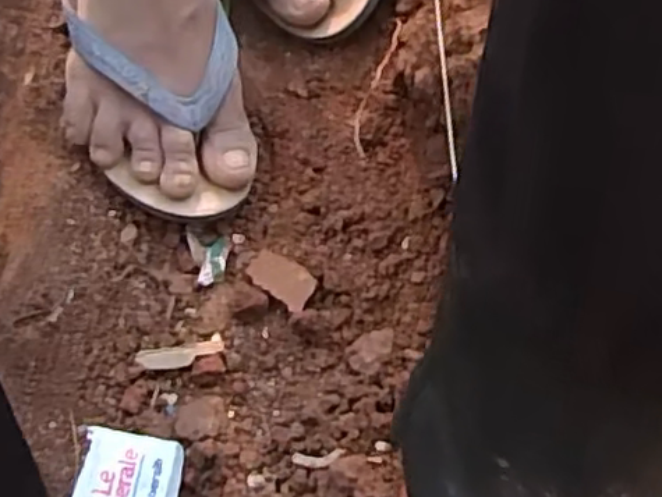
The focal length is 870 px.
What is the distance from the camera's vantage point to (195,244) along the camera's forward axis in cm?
54.2

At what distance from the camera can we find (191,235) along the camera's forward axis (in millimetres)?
544

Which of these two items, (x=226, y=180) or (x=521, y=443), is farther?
(x=226, y=180)

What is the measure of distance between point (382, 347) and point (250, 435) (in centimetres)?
9.2

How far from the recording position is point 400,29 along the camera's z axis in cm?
56.6

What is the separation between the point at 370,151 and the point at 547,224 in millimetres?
408

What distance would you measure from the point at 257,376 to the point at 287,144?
0.158 m

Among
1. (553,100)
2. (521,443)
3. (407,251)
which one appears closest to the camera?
(553,100)

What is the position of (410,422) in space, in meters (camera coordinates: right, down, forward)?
(0.020, 0.044, 0.221)

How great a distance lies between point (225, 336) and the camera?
0.521 metres

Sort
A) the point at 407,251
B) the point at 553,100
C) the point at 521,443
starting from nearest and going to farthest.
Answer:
the point at 553,100, the point at 521,443, the point at 407,251

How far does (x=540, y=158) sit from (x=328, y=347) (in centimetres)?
36.5

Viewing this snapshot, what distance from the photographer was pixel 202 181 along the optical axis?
0.531m

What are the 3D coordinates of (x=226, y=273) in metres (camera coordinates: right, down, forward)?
(-0.065, 0.016, 0.538)

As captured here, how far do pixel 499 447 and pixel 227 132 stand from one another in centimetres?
37.4

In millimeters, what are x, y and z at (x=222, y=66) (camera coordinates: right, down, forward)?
(-66, -110, 526)

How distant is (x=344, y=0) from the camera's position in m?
0.580

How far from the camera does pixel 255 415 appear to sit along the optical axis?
50.6 centimetres

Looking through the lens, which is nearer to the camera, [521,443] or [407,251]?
[521,443]

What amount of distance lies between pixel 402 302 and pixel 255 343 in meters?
0.092

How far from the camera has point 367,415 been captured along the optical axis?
0.488 meters

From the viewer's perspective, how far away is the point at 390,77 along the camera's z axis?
0.570m
